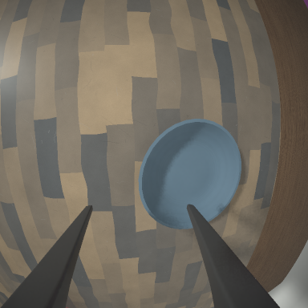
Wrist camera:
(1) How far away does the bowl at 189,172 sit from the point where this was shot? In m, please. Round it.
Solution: 0.17 m.
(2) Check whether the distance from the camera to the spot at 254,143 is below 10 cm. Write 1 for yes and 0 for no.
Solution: 0
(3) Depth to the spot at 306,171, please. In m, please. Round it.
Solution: 1.71 m.
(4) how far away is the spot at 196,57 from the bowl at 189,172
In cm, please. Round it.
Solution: 13 cm.
